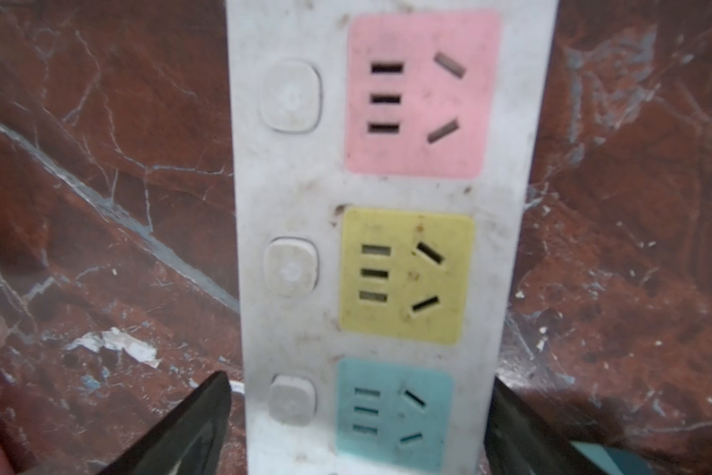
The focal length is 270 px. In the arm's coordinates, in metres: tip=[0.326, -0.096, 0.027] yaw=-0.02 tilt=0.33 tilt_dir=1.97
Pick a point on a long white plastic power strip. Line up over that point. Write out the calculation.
Long white plastic power strip: at (286, 197)
Spot straight below the gripper: (352, 386)
Offset right in the image ≈ -0.016 m
Offset up in the image ≈ 0.064 m
Image right, in the arm's axes = (cos(yaw), sin(yaw)) = (cos(-0.02), sin(-0.02)) = (1.000, -0.020)
Image up, in the arm's axes = (-sin(yaw), cos(yaw)) = (0.020, 1.000)
Move = offset right × image right + offset up × image up = -0.016 × (1.000, -0.020) + 0.064 × (0.020, 1.000) = (-0.015, 0.064) m
Target = tip + move = (0.326, -0.096) + (-0.015, 0.064) = (0.311, -0.032) m
Length of the move = √((-0.015)² + 0.064²) = 0.066 m
Lined up before moving (within 0.02 m)? 0.066 ≥ 0.02, so no
